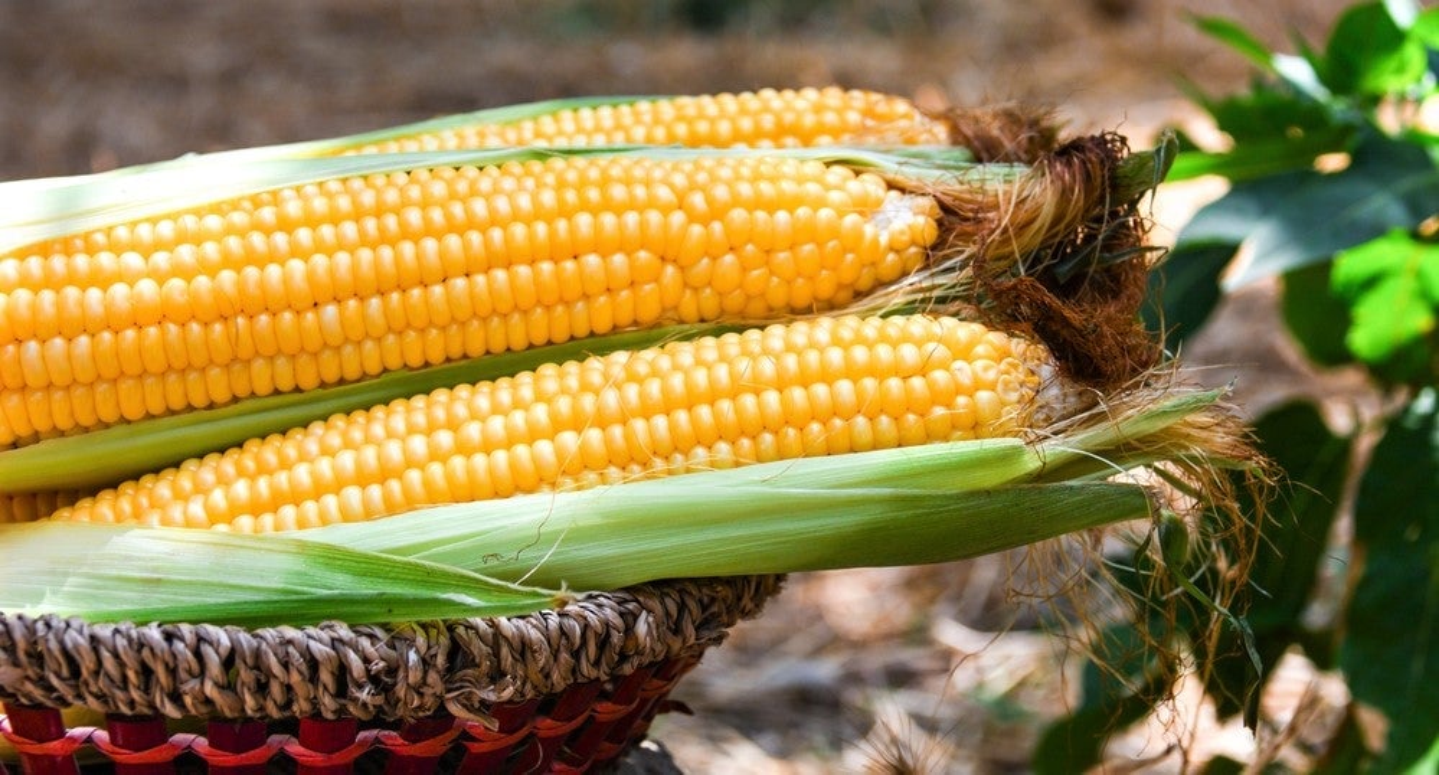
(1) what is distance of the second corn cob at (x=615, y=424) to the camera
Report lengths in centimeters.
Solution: Roughly 34.4 cm from the viewpoint.
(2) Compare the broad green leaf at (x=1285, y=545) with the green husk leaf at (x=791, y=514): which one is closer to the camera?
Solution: The green husk leaf.
